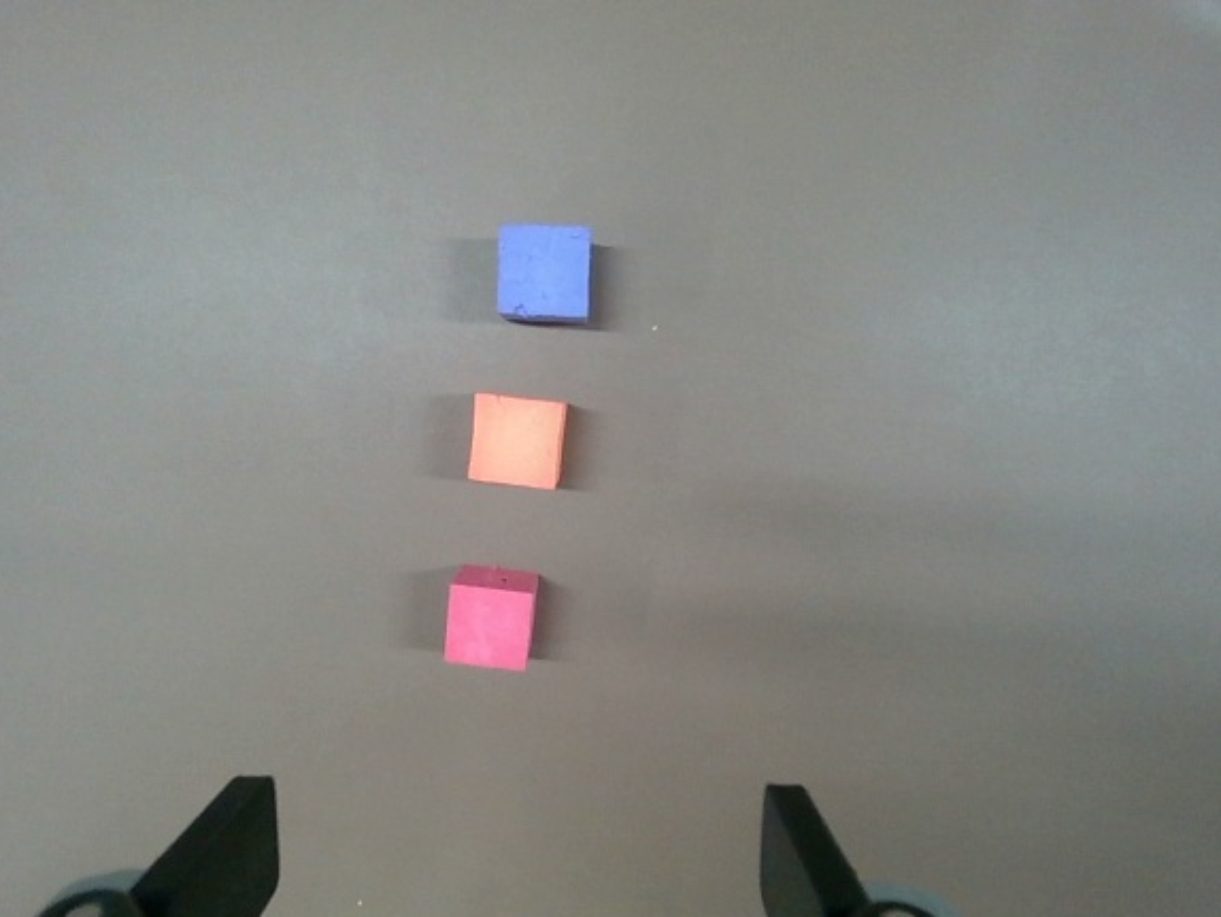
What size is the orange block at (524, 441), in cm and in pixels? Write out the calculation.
Physical size ≈ 6.2 cm
Edges: (472, 436), (561, 446)
Size in pixels = √((561 − 472)² + (446 − 436)²) = 90 px
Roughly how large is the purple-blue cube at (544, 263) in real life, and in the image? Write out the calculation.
Physical size ≈ 6.4 cm
Edges: (544, 224), (544, 322)
Size in pixels = 322 − 224 = 98 px
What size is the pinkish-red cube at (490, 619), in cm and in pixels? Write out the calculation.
Physical size ≈ 7.3 cm
Edges: (484, 666), (497, 569)
Size in pixels = √((497 − 484)² + (666 − 569)²) = 98 px
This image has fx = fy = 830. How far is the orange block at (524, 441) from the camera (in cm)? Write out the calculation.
Depth = focal length × physical size / size in pixels = 830 × 6.2 / 90 = 57.2 cm
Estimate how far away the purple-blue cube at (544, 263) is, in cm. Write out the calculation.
Depth = focal length × physical size / size in pixels = 830 × 6.4 / 98 = 54.2 cm
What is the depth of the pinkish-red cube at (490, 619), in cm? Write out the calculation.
Depth = focal length × physical size / size in pixels = 830 × 7.3 / 98 = 61.8 cm
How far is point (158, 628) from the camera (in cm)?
65.7
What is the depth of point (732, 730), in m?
0.666
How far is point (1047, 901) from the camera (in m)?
0.689
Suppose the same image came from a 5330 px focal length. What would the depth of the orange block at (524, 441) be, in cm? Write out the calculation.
Depth = focal length × physical size / size in pixels = 5330 × 6.2 / 90 = 367.2 cm
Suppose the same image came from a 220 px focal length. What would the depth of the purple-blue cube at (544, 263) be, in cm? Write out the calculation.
Depth = focal length × physical size / size in pixels = 220 × 6.4 / 98 = 14.4 cm
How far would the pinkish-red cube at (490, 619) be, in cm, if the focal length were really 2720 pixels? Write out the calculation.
Depth = focal length × physical size / size in pixels = 2720 × 7.3 / 98 = 202.6 cm
